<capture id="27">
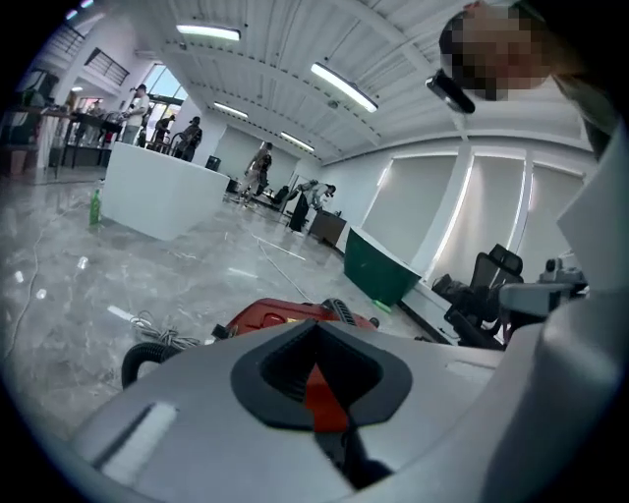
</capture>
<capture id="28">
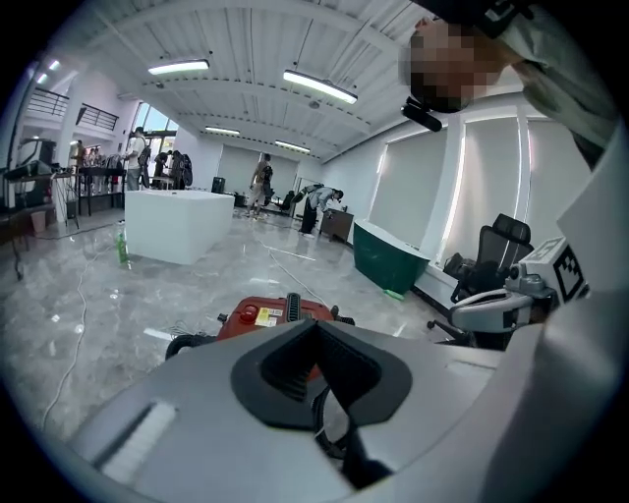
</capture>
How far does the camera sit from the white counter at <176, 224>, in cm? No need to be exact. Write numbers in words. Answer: ninety-two centimetres
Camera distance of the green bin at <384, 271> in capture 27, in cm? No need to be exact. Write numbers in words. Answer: one hundred fifty-one centimetres
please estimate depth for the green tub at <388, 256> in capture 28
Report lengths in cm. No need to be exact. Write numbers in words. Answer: one hundred fifty-five centimetres
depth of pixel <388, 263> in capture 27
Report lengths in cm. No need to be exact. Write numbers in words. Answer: one hundred forty-eight centimetres
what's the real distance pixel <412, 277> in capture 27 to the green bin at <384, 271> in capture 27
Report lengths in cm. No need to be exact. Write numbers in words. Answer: thirty centimetres
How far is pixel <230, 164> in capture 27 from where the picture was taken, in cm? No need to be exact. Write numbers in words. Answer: four hundred seventy-two centimetres
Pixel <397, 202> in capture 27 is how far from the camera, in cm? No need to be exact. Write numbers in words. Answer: two hundred fifty-seven centimetres
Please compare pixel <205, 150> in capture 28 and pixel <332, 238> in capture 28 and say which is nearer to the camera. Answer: pixel <332, 238> in capture 28
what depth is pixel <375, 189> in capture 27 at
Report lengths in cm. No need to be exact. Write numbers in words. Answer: three hundred five centimetres
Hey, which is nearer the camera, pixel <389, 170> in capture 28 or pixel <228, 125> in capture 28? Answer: pixel <389, 170> in capture 28
